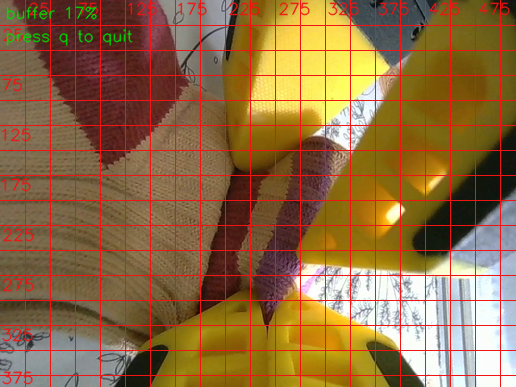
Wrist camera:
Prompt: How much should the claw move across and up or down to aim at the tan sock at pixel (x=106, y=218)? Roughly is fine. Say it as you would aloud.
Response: left: four centimetres; up: three centimetres

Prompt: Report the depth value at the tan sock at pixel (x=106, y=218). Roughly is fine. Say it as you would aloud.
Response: eight centimetres

